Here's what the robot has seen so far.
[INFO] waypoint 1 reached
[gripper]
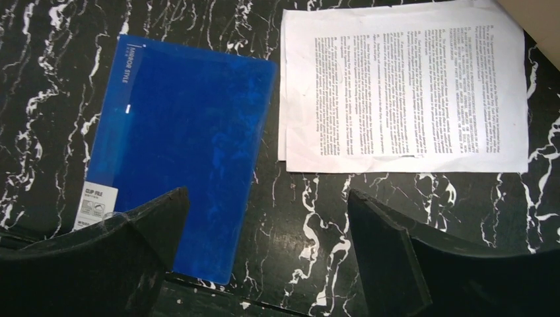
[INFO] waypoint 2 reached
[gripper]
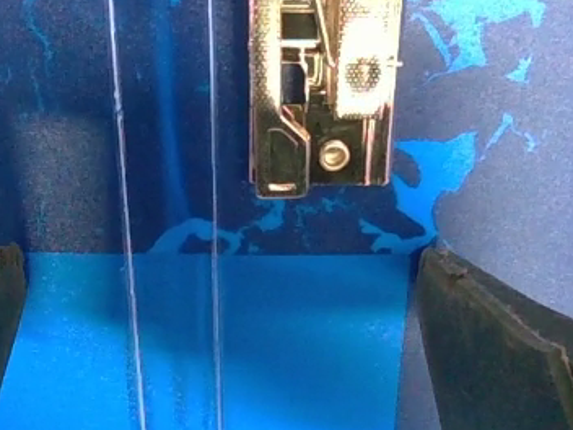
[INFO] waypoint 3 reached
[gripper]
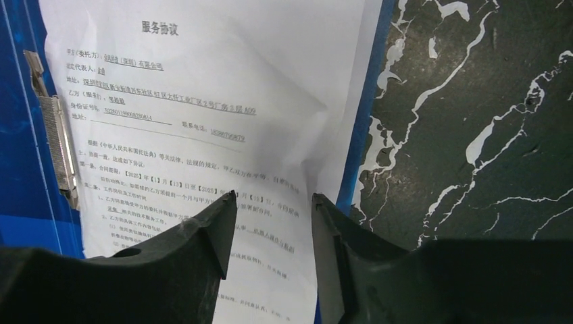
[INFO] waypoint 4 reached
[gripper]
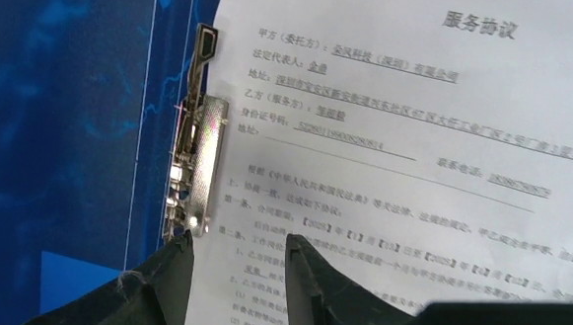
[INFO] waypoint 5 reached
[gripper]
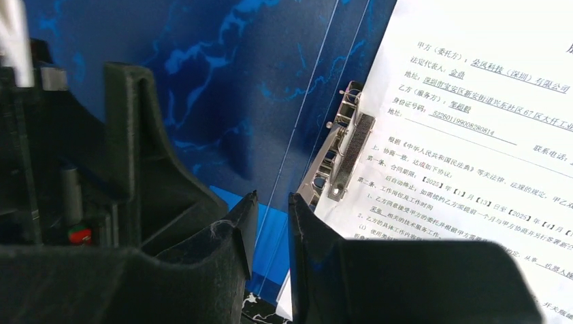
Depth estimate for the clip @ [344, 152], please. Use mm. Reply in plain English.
214 mm from the camera.

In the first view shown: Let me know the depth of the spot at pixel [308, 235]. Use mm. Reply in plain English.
About 381 mm from the camera.

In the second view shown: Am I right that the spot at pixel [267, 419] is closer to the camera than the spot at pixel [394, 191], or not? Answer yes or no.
No

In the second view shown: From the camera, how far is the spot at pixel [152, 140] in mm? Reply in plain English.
Roughly 140 mm.

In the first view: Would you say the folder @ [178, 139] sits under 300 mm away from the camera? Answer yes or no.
No

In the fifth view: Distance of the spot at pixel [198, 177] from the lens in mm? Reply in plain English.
Close to 251 mm.

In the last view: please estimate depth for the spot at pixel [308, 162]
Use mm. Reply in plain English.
Close to 227 mm.

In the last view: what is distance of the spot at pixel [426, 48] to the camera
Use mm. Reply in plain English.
183 mm, roughly.

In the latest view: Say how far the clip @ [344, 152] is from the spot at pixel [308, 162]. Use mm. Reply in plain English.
Looks like 30 mm.

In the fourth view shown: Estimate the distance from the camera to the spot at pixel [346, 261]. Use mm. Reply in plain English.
Depth: 216 mm.

